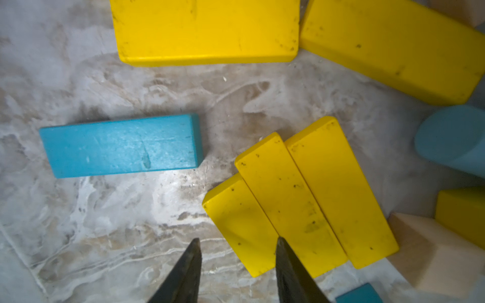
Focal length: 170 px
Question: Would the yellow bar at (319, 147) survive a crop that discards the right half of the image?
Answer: No.

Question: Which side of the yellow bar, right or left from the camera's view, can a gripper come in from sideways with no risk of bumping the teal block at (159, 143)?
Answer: Right.

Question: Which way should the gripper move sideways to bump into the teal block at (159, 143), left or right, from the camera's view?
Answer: Left.

